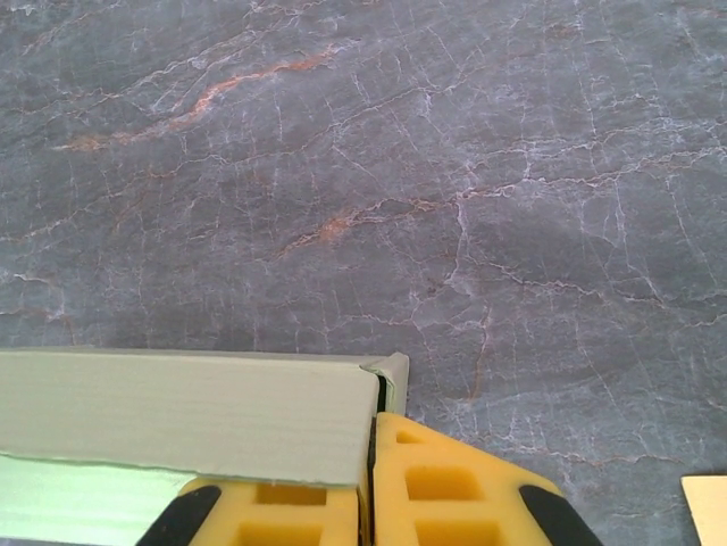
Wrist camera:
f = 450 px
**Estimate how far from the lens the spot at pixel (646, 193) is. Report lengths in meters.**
Approx. 0.198 meters.

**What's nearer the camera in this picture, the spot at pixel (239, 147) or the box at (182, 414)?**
The box at (182, 414).

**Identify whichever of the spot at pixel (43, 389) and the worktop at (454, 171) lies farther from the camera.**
The worktop at (454, 171).

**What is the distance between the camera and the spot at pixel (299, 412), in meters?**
Approx. 0.083 meters.

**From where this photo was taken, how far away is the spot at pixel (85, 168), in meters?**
Approx. 0.257 meters.

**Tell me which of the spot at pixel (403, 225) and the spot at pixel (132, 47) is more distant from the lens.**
The spot at pixel (132, 47).

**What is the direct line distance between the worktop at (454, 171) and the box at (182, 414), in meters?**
Approx. 0.173 meters.

